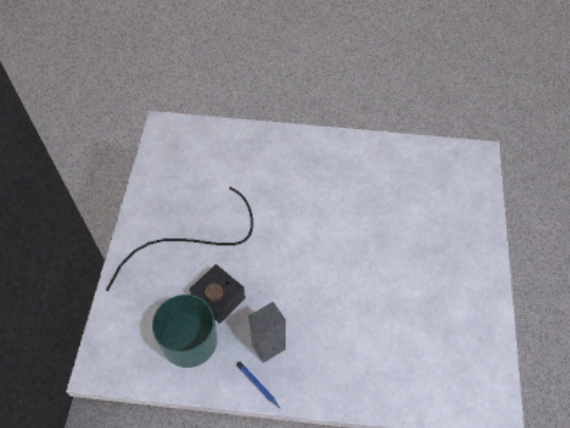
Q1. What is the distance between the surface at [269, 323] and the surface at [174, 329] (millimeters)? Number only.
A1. 210

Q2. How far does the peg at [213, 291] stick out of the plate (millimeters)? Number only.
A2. 11

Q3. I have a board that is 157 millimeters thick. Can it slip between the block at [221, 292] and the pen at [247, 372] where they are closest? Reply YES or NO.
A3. NO

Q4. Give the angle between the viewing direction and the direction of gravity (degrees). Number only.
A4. 32

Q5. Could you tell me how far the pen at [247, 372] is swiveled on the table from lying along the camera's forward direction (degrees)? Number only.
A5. 44

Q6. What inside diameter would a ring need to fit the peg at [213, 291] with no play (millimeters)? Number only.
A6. 30

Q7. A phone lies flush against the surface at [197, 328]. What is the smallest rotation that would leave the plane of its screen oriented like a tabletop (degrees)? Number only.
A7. 0

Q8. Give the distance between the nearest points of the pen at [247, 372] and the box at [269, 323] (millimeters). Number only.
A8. 26

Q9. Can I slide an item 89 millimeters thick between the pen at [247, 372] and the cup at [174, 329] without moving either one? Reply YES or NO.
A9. NO

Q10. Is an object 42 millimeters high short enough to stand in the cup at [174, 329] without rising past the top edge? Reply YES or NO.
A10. YES

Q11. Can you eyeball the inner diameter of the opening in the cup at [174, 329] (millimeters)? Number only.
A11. 94

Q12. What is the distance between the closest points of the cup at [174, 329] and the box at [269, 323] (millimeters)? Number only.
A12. 58

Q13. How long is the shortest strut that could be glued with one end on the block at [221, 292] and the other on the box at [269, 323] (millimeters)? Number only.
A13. 69

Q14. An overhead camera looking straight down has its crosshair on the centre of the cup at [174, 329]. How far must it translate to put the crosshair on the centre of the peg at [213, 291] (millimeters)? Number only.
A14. 77

